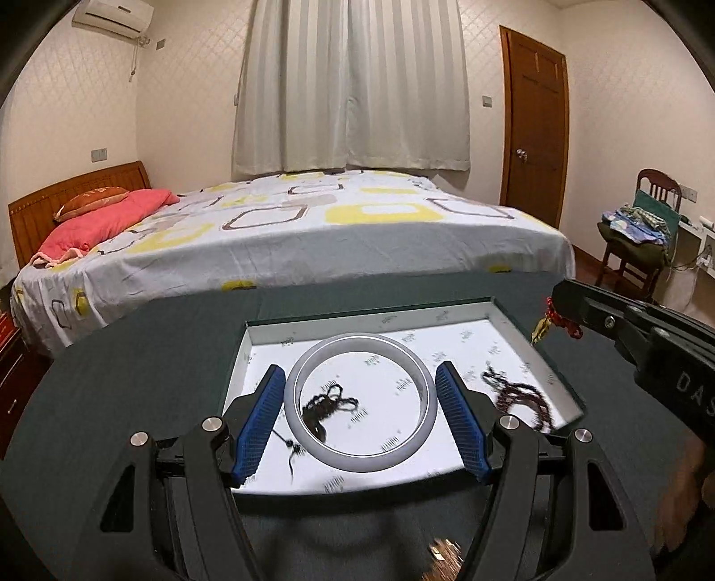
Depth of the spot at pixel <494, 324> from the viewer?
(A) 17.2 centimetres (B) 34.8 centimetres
(B)
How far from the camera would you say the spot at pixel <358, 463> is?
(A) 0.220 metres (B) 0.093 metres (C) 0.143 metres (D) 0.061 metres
(B)
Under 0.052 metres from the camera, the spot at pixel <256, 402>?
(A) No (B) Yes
(A)
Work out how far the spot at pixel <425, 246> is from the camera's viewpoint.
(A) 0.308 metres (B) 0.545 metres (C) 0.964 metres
(B)
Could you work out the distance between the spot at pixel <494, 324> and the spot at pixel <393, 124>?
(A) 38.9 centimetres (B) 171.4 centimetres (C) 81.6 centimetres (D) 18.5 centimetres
(B)
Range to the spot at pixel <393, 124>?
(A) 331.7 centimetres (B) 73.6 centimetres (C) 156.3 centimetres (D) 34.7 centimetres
(C)
